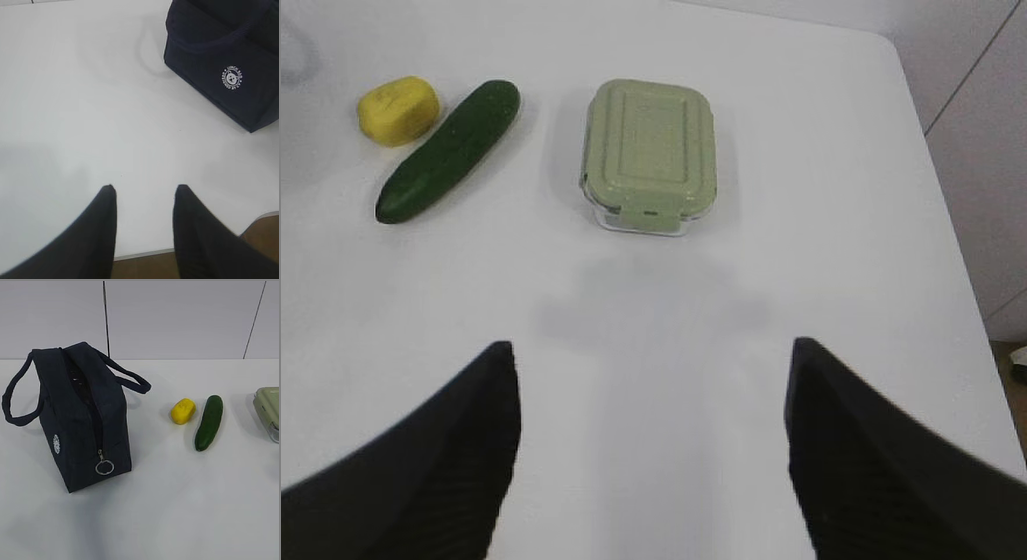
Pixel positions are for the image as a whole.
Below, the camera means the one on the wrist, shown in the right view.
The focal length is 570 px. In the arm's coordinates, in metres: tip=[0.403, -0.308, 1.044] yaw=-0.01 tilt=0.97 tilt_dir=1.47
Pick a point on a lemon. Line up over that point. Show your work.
Lemon: at (399, 111)
Where the gripper would land: (586, 530)
Error right in the picture: about -0.167 m
Error up in the picture: about 0.309 m
Picture right, in the arm's axes = (cos(yaw), sin(yaw)) = (cos(-0.01), sin(-0.01)) = (1.000, -0.010)
Picture up, in the arm's axes = (-sin(yaw), cos(yaw)) = (0.010, 1.000)
Move = error right * picture right + error up * picture up = -0.167 * (1.000, -0.010) + 0.309 * (0.010, 1.000) = (-0.164, 0.311) m
Goal = tip + move = (0.403, -0.308) + (-0.164, 0.311) = (0.239, 0.003) m
Distance to move = sqrt((-0.164)^2 + 0.311^2) = 0.352 m
Already lined up (within 0.02 m)? 0.352 >= 0.02, so no
